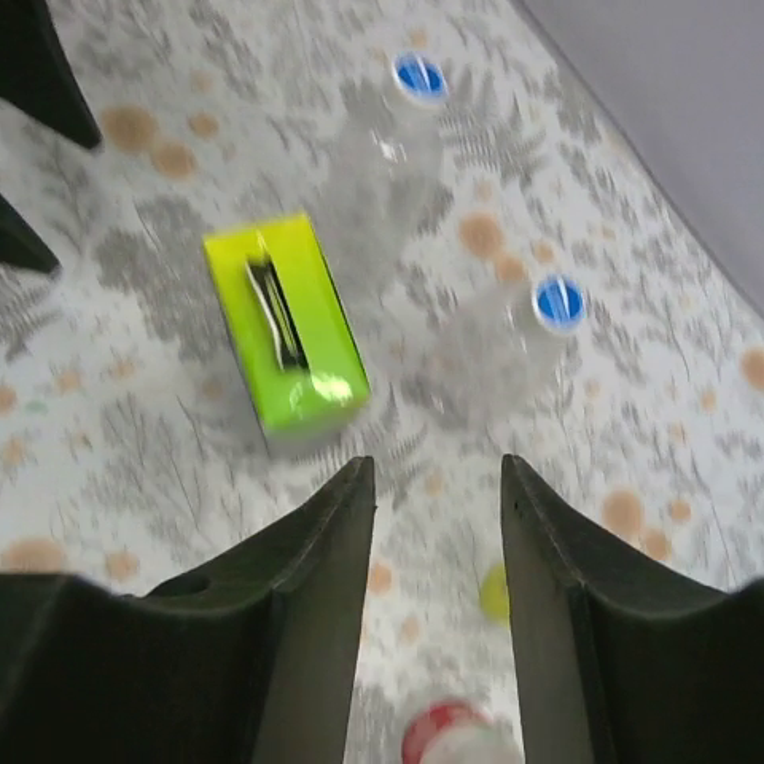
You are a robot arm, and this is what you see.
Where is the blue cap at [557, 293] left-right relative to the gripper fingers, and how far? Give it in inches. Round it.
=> 2 inches right
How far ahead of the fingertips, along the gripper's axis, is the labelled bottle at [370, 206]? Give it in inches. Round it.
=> 14 inches
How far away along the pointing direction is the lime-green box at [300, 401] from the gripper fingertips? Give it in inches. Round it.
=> 4 inches
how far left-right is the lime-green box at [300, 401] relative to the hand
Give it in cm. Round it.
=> 6 centimeters left
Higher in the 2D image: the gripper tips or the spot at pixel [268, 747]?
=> the gripper tips
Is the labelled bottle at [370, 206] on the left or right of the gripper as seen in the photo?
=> left
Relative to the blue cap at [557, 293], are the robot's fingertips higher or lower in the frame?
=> lower
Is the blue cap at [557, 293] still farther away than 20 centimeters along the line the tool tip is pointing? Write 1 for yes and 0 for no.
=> 0
